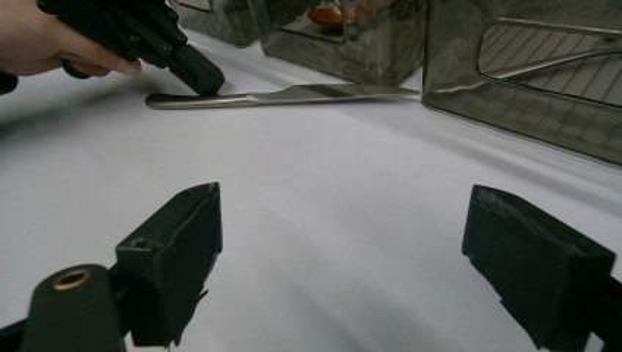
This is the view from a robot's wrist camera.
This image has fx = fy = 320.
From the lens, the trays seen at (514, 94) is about 6.5 inches away.
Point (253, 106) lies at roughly 9.9 inches from the camera.
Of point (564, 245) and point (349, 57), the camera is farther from point (349, 57).
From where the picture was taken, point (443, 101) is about 7.8 inches away.
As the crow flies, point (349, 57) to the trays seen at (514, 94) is 4.3 inches.
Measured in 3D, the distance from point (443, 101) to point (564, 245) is 6.0 inches.
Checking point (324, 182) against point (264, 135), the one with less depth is point (324, 182).
